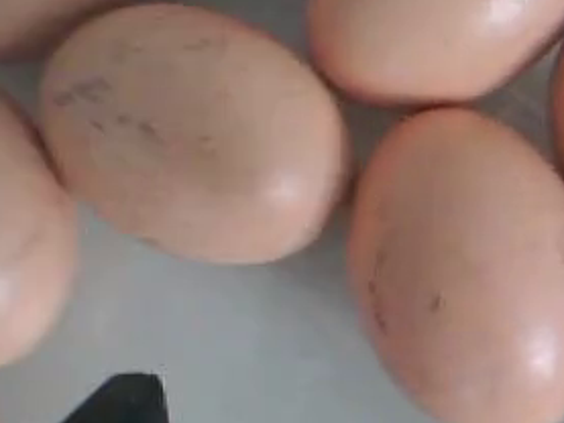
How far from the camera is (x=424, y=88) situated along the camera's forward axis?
0.175m

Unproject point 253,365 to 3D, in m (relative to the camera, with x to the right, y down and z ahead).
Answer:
(-0.006, 0.031, 0.207)

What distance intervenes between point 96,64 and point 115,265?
0.053m

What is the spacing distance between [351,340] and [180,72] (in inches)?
2.79

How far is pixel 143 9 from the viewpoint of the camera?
177mm

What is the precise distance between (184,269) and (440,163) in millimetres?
66

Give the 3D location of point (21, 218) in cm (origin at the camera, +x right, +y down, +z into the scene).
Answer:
(-4.3, 0.1, 17.1)

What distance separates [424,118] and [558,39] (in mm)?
29

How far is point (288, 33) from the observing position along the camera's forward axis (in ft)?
0.699

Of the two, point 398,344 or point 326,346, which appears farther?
point 326,346

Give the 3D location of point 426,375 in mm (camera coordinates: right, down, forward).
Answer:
(23, 26, 161)

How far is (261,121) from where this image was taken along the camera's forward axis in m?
0.165

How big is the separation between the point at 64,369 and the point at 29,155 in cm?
5.3

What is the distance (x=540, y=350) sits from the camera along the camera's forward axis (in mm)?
158

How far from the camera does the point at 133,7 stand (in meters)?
0.181

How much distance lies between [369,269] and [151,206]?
3.7 cm

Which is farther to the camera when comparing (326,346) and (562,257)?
(326,346)

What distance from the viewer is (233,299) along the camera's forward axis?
0.209 metres

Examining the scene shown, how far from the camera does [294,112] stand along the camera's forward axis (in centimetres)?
16.7

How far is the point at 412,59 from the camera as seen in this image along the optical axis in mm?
173
